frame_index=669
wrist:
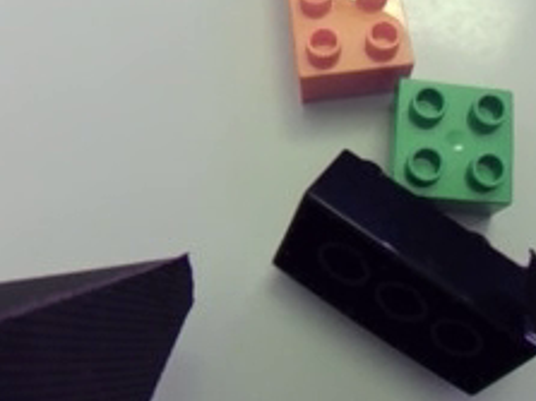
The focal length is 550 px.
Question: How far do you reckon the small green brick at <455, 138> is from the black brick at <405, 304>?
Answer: 4.4 cm.

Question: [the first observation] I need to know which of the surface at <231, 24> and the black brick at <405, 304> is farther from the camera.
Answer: The surface at <231, 24>.

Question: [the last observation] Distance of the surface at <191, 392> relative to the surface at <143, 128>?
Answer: 7.8 cm.

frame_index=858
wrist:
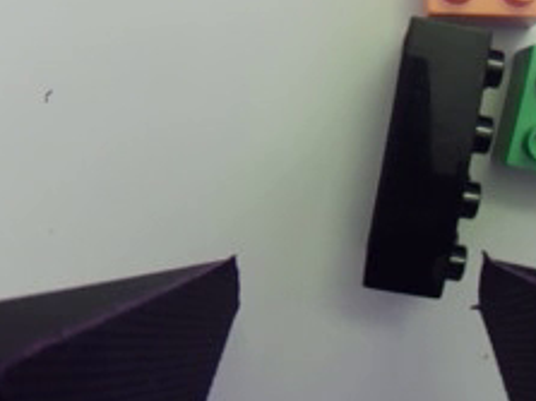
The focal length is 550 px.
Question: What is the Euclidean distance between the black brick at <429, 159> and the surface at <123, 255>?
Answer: 10.2 cm.

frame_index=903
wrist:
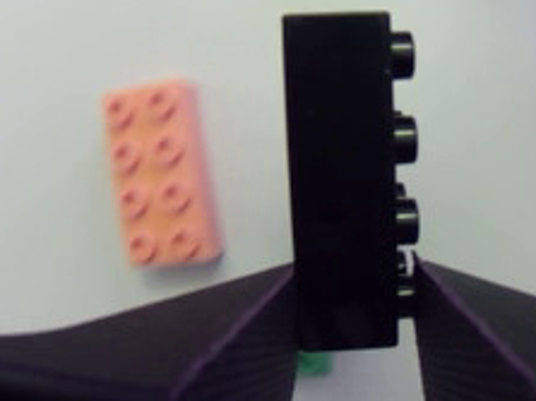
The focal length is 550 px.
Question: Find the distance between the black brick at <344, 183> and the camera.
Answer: 11.3 cm.

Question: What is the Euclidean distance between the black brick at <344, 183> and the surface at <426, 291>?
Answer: 2.8 cm.

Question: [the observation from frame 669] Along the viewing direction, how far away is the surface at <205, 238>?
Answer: 15.4 cm.

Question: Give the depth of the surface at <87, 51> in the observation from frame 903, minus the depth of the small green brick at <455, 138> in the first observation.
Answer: 7.5 cm.

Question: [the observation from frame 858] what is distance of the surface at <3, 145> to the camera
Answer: 17.7 cm.

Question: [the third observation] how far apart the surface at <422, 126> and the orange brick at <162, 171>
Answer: 9.2 cm.

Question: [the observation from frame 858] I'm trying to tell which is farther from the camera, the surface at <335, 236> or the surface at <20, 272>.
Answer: The surface at <20, 272>.

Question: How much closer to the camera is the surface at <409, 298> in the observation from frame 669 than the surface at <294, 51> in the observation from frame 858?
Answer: 3.1 cm.

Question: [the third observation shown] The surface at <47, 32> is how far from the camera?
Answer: 21.0 cm.

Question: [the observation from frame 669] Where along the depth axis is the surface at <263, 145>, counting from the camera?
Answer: 15.7 cm.

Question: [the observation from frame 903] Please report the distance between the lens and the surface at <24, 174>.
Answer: 21.6 cm.

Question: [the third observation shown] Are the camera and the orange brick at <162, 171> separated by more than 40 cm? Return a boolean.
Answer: False

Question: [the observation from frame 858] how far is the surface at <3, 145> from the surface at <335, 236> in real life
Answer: 11.8 cm.

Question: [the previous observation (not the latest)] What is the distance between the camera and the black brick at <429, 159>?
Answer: 11.8 cm.

